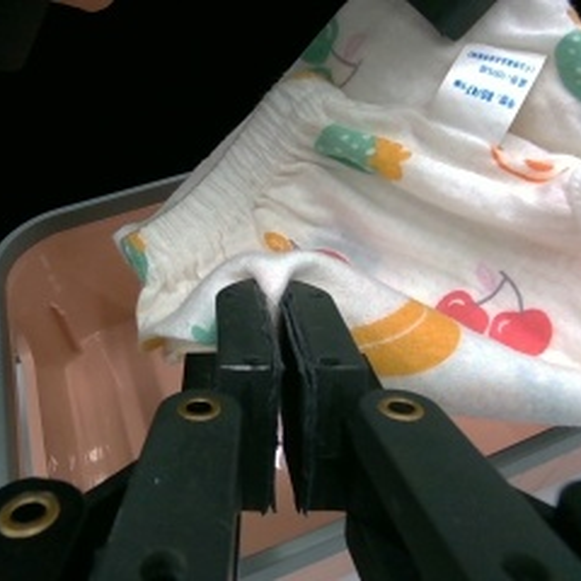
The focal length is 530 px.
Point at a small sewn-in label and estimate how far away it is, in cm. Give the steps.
Location: (490, 78)
Edge pixels: (451, 68), (521, 103)
Apparent size = sqrt((521 - 451)^2 + (103 - 68)^2) = 78 px
Real size: about 2.3 cm
Depth = focal length * real size / apparent size = 530 * 2.3 / 78 = 15.6 cm
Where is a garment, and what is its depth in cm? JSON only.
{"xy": [482, 151], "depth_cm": 13.6}
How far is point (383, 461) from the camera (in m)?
0.062
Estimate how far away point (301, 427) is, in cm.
8.0
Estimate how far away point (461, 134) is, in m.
0.142
